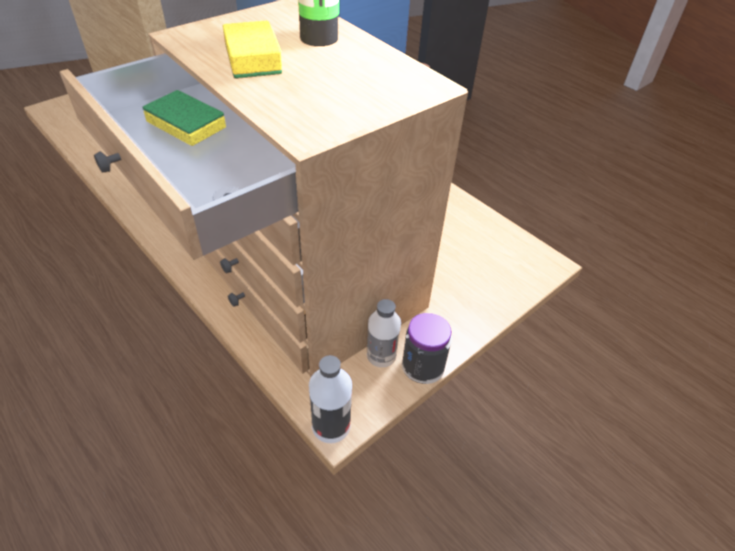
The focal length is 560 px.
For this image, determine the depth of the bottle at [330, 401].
79.9 cm

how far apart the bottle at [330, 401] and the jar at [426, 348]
18.9 cm

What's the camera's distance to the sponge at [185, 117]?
80.2 cm

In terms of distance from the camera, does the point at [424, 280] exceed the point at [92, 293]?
nope

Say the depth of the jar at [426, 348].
89.6 cm

